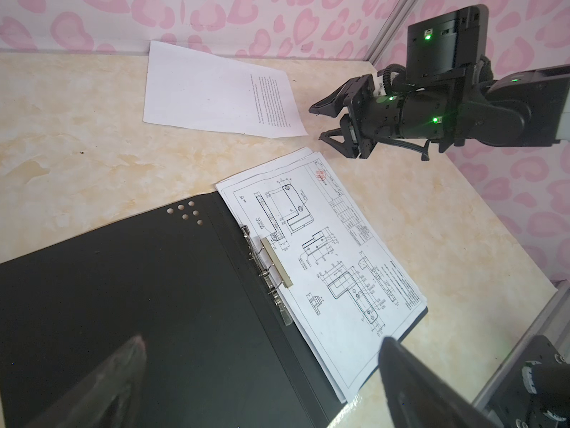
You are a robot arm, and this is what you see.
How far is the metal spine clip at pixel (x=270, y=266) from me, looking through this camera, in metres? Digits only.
0.319
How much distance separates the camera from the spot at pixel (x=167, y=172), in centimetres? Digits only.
33.6
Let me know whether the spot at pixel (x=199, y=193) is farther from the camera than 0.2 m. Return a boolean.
True
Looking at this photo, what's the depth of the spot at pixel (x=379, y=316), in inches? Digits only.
14.2
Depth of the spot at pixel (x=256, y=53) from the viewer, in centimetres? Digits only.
58.8
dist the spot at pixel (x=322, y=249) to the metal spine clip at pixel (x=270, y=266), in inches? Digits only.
3.8
